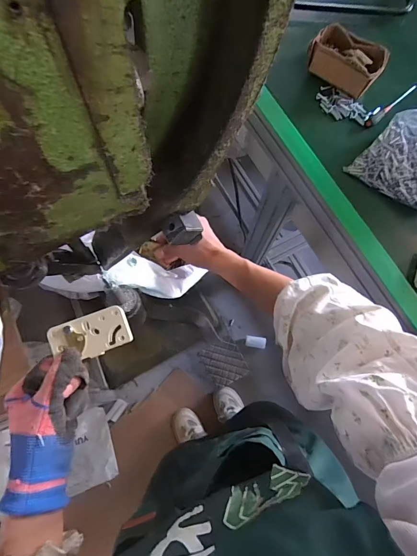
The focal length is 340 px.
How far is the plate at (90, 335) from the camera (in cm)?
35.3
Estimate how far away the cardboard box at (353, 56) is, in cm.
73.7
